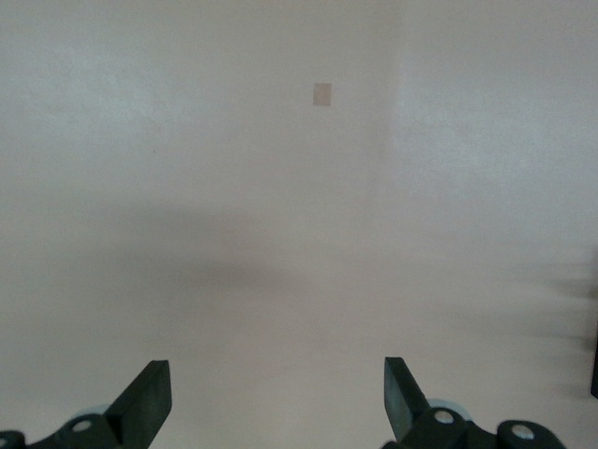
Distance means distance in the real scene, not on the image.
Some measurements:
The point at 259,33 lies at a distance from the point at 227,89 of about 85 mm.
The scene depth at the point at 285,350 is 553 mm.
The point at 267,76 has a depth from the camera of 492 mm.
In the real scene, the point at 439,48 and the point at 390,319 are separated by 378 mm, point to point.
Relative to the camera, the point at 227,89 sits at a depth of 499 mm.
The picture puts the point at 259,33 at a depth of 484 mm.
